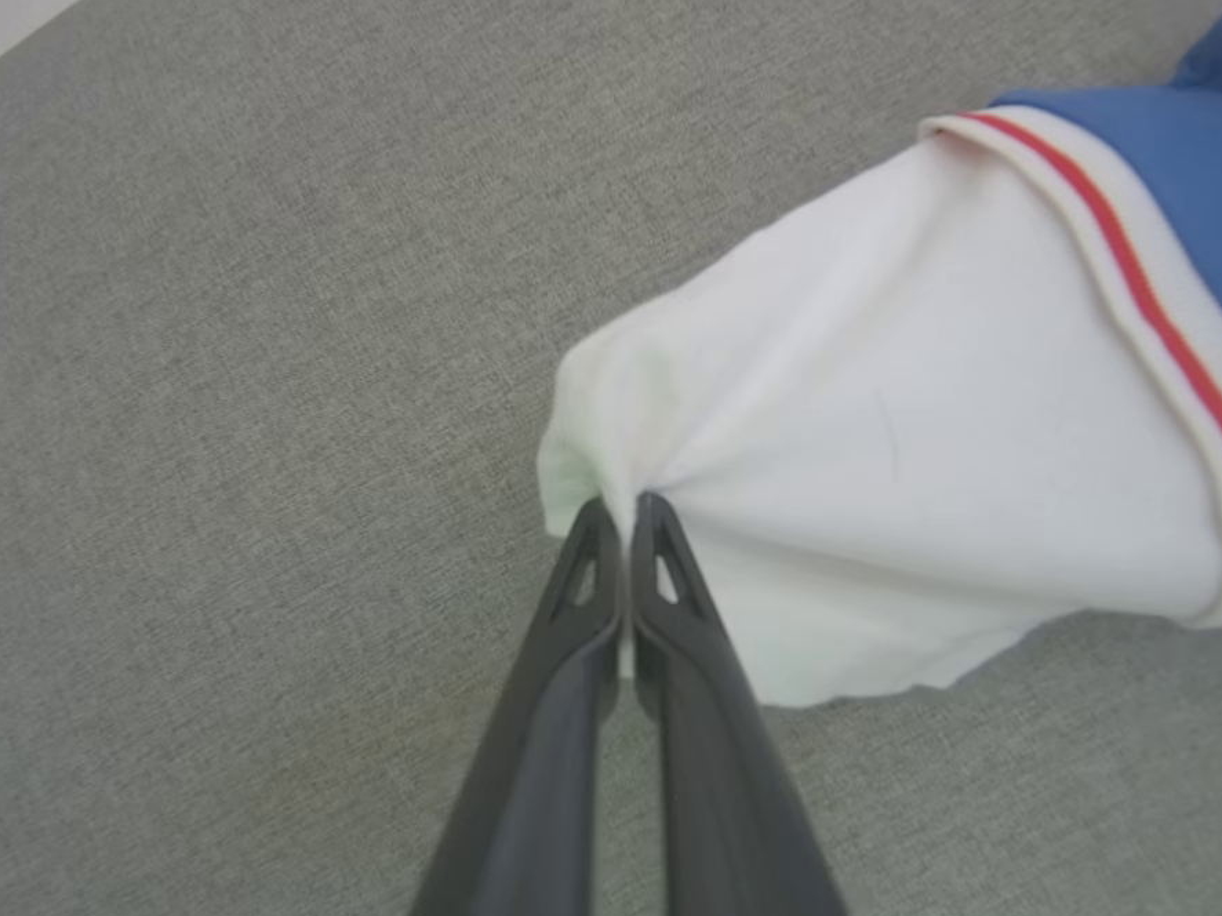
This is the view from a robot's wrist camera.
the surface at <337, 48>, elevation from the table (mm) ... 0
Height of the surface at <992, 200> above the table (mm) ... 19
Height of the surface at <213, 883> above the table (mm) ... 0
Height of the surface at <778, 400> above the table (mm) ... 35
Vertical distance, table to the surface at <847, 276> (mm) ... 25
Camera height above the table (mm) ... 147
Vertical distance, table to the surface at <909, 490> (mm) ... 31
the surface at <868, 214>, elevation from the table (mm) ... 19
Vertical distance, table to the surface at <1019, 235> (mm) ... 20
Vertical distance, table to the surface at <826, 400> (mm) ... 33
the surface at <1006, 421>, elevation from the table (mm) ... 25
